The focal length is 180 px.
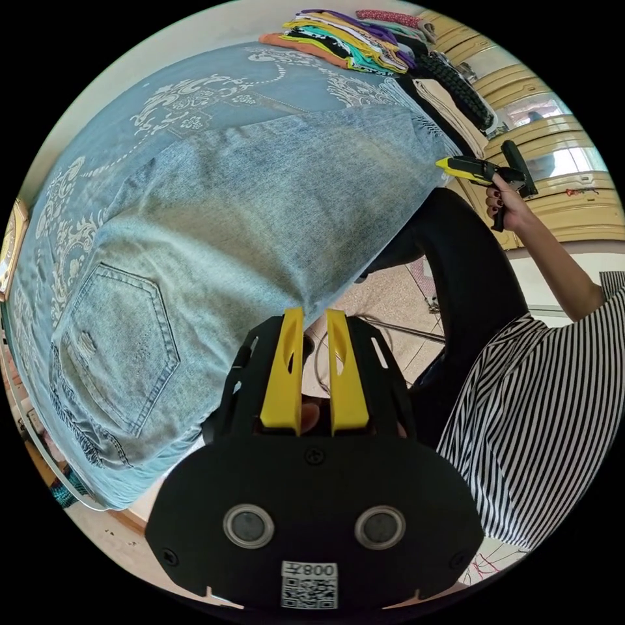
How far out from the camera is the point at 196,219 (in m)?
0.181

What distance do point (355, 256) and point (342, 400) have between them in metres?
0.214

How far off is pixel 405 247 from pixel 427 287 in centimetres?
69.8

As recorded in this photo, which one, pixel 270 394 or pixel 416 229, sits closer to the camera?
pixel 270 394

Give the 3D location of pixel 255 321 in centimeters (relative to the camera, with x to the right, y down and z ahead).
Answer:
(-7.1, 0.2, 20.9)

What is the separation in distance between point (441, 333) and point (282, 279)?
1313 mm

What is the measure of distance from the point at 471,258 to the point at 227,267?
0.419 m

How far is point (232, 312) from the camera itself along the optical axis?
0.201 m

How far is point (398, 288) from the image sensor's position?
959 mm

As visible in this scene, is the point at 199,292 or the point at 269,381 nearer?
the point at 269,381

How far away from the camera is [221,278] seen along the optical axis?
0.195m

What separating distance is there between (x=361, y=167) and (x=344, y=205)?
3.49 inches

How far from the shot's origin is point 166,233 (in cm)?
16.6

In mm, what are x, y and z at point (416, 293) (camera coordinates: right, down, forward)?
(611, -156, 1002)

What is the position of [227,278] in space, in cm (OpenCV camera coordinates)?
(-10.3, -4.9, 19.8)

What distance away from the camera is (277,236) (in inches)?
8.31

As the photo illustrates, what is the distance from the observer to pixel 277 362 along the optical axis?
0.276 feet

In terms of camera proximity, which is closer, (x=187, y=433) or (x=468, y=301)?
(x=187, y=433)

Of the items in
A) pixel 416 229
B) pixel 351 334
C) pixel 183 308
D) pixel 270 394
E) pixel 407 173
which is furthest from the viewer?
pixel 416 229

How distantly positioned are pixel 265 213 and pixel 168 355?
21.6 cm

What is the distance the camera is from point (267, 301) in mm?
213

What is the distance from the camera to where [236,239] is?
0.645 feet

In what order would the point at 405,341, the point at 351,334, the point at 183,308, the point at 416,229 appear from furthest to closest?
the point at 405,341, the point at 416,229, the point at 183,308, the point at 351,334
